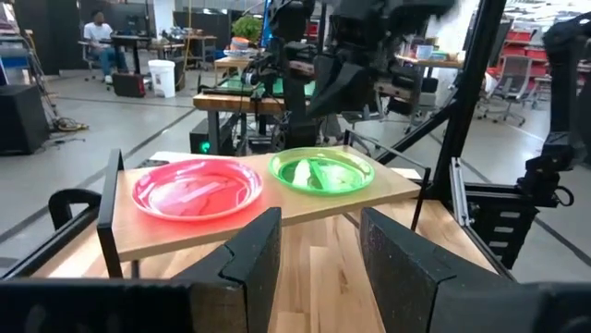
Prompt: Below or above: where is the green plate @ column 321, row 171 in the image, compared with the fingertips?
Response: Above.

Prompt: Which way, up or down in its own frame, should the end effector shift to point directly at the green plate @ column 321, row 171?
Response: Down.

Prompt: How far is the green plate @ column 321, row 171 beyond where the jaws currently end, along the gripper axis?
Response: About 0.339 m.

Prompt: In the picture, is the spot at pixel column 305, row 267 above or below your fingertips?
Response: Below.

